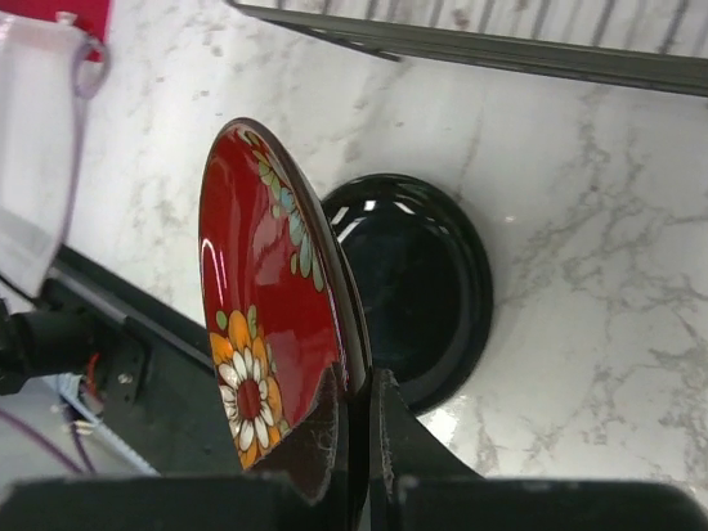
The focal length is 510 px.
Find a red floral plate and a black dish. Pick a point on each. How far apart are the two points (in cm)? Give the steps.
Red floral plate: at (285, 320), depth ≈ 19.7 cm
Black dish: at (413, 250), depth ≈ 30.1 cm
Difference across the image ≈ 7.2 cm
Depth difference = 30.1 − 19.7 = 10.4 cm
Distance = √(difference across the image² + depth difference²) = √(7.2² + 10.4²) = 12.6 cm
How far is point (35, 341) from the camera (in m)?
0.447
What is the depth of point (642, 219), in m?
0.244
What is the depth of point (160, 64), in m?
0.441
